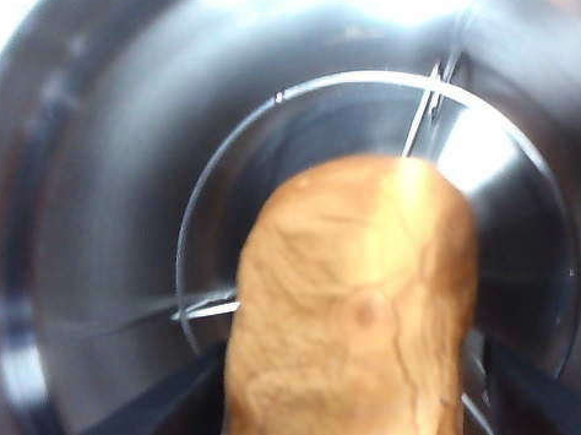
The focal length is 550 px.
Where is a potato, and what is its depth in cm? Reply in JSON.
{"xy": [357, 270], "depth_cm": 9.6}
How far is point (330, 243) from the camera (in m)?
0.10
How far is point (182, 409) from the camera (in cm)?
9.4
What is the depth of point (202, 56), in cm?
12.2
